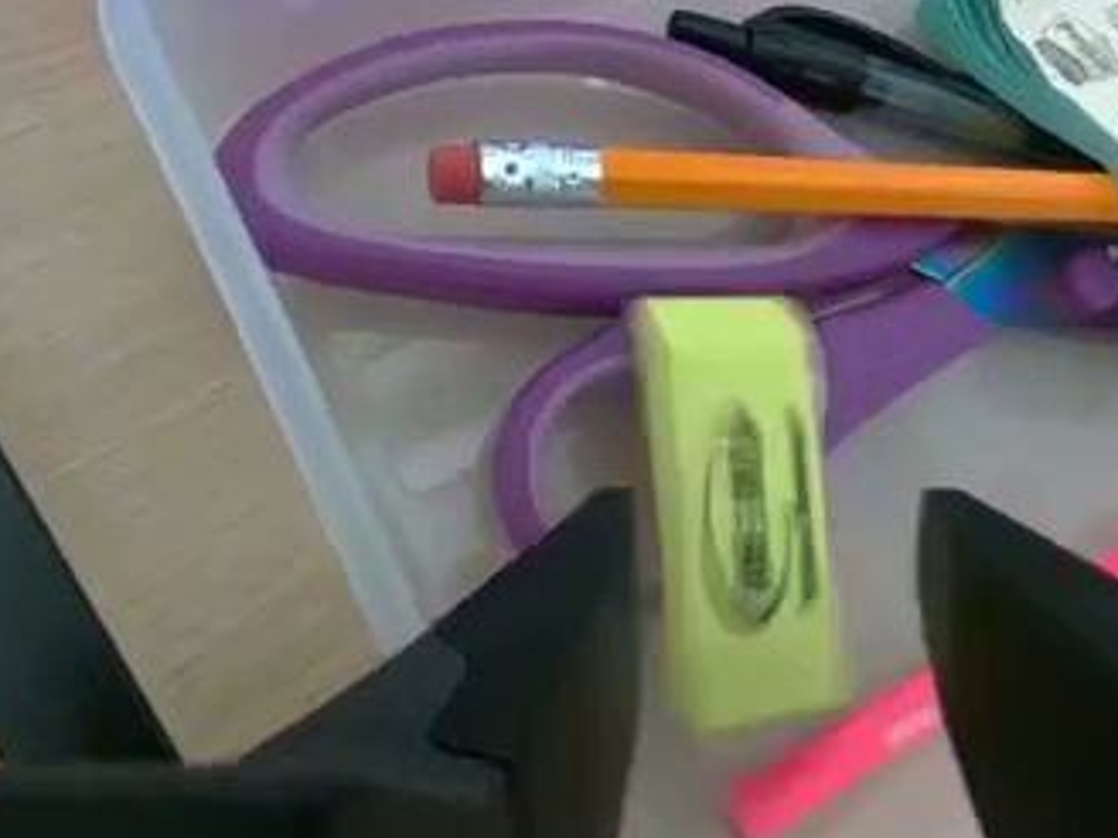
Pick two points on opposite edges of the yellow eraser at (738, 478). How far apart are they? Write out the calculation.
True span ≈ 4.7 cm
Endpoints: (720, 300), (763, 721)
Span in pixels = √((763 - 720)² + (721 - 300)²) = 423 px
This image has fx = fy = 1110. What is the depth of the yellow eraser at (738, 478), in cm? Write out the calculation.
Distance = focal length × true span / span in pixels = 1110 × 4.7 / 423 = 12.3 cm
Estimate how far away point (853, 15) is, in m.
0.165
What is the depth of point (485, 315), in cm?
13.0
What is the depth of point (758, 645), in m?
0.121
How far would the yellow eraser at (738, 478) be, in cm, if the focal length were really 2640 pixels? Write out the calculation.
Distance = focal length × true span / span in pixels = 2640 × 4.7 / 423 = 29.3 cm
